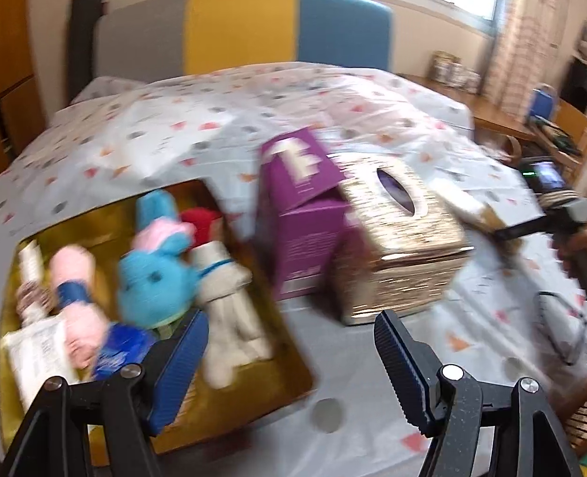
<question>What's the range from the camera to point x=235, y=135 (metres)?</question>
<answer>Depth: 0.552 metres.</answer>
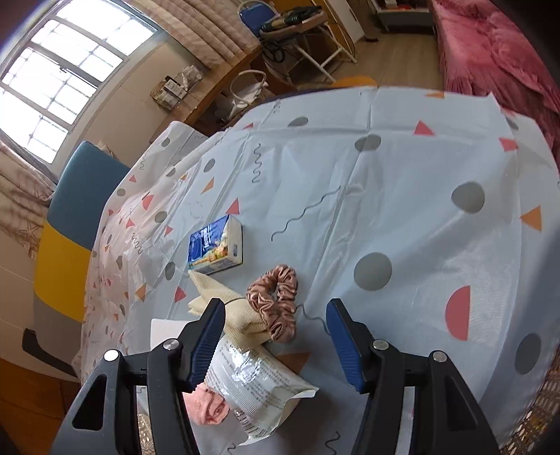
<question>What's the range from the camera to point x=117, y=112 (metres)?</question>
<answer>Depth: 0.745 metres.</answer>
